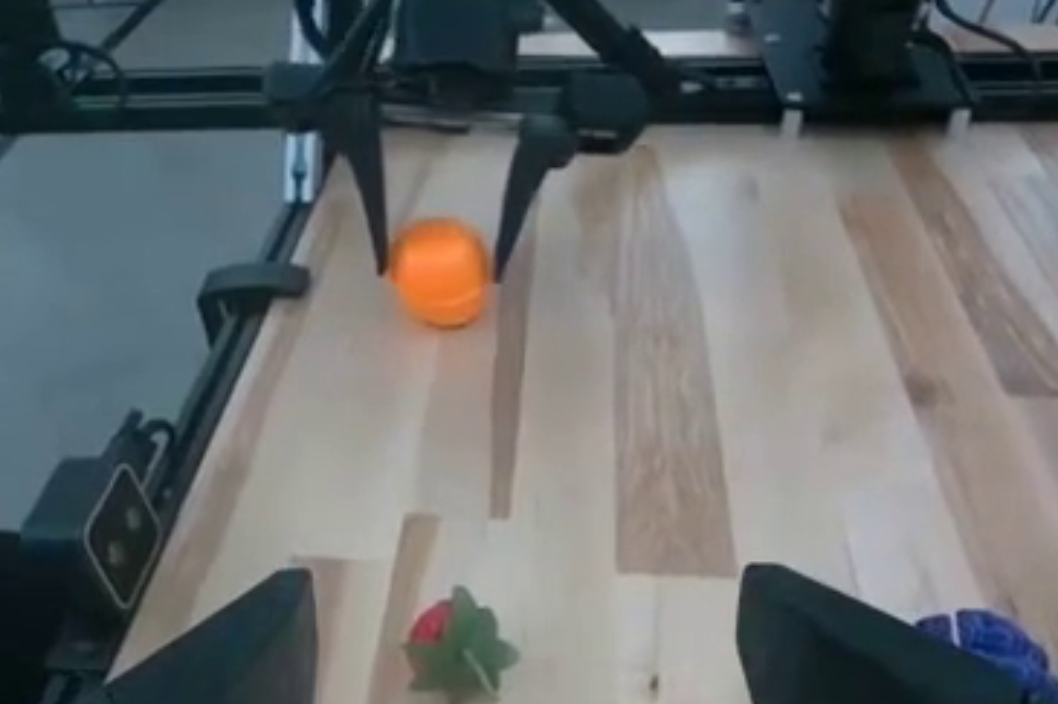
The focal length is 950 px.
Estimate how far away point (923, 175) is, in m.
0.586
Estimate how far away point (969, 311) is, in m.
0.479
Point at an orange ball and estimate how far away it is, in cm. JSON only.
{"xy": [442, 256], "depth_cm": 47.1}
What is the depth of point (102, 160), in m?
2.729
